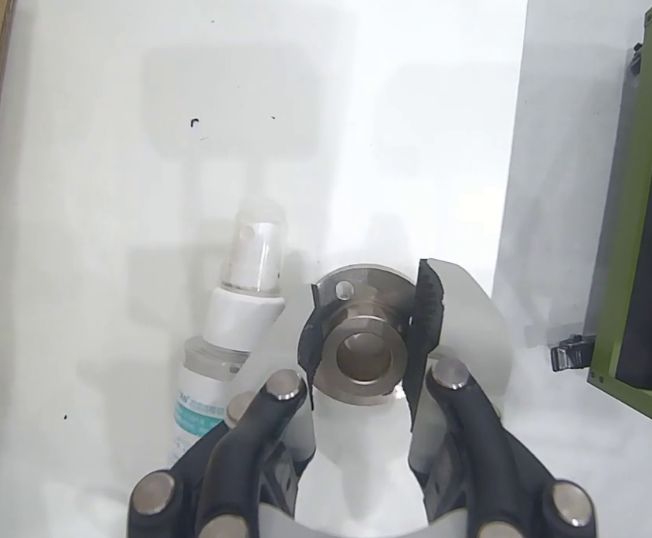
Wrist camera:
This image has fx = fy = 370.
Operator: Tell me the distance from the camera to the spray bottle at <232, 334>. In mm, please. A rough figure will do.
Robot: Close to 146 mm.
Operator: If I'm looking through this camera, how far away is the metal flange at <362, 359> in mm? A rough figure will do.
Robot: The depth is 116 mm.
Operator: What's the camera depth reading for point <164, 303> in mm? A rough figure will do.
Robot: About 165 mm.
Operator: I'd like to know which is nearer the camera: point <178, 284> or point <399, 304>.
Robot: Point <399, 304> is the nearer one.
